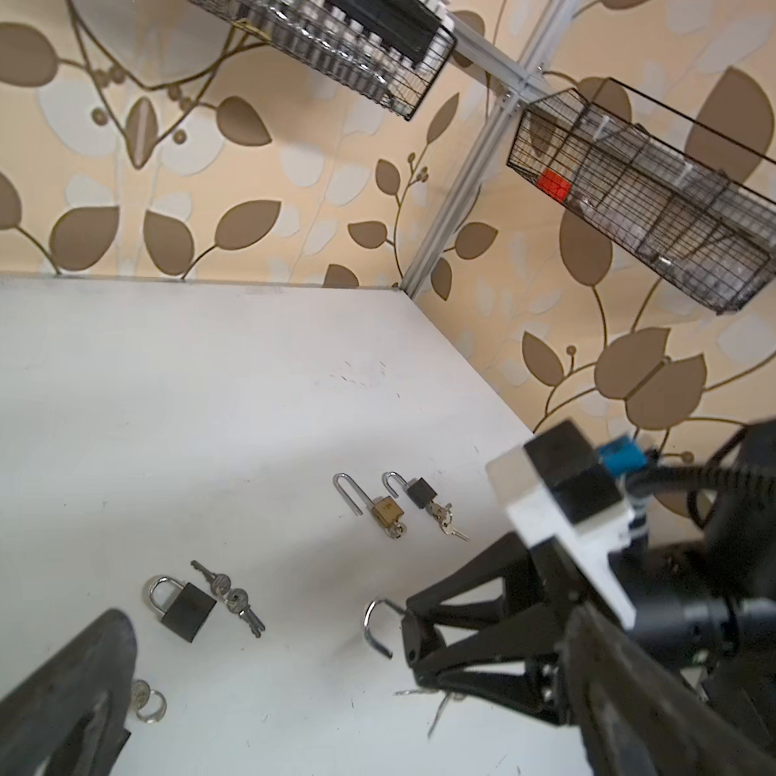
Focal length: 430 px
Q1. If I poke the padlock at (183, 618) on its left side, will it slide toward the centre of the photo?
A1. Yes

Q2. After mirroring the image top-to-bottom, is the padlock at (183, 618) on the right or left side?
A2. Left

